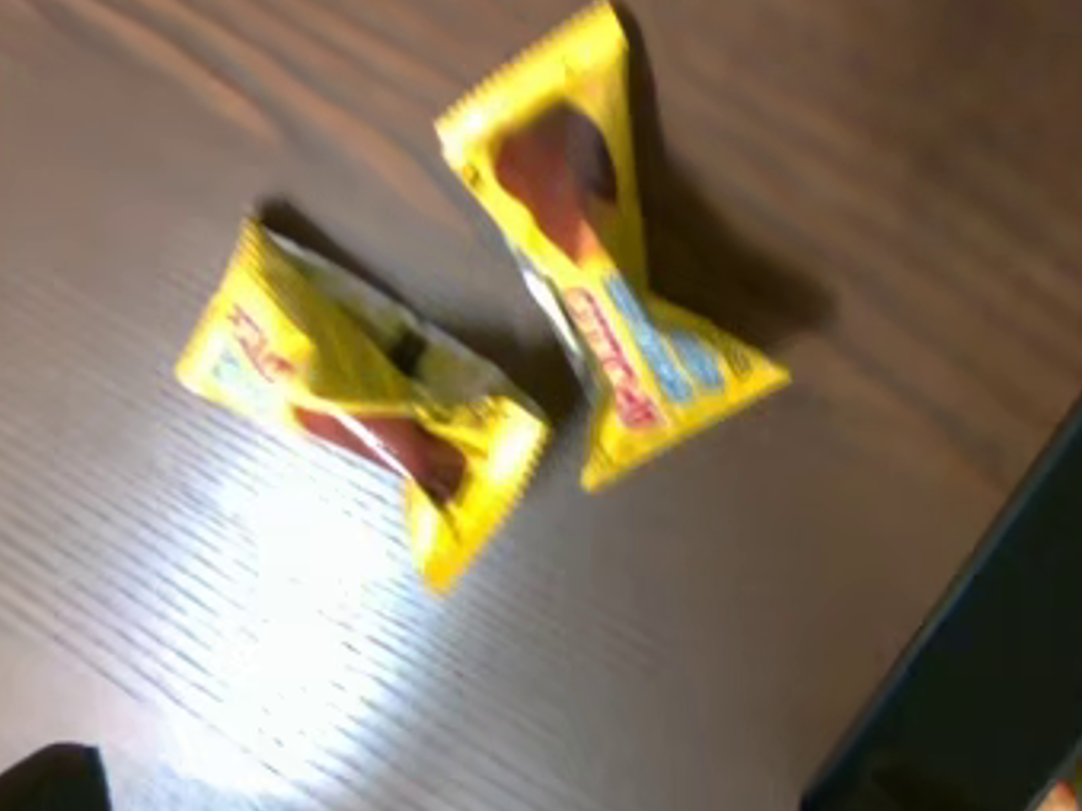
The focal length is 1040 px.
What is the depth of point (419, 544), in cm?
26.3
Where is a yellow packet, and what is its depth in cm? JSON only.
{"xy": [537, 135], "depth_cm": 26.0}
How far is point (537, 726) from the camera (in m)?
0.310
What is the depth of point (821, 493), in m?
0.280
